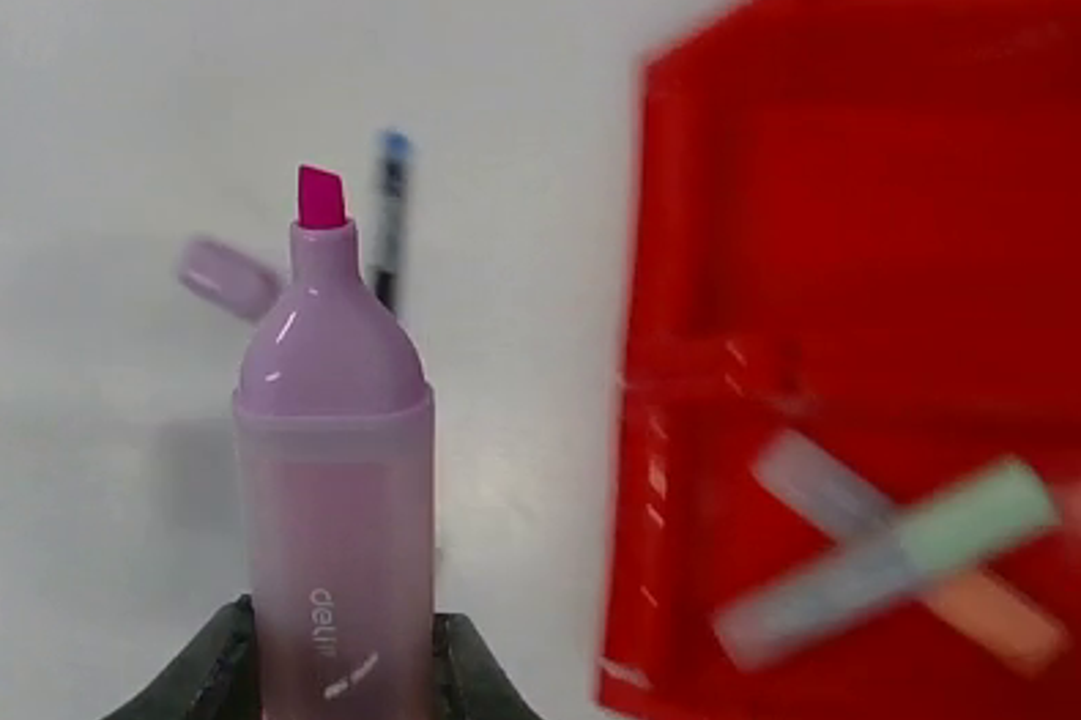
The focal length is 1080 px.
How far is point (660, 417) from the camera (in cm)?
37.1
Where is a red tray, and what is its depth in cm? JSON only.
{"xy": [940, 223], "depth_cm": 39.0}
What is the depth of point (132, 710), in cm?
10.4
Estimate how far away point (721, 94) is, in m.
0.385
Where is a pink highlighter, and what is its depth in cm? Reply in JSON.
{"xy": [337, 414], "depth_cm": 12.6}
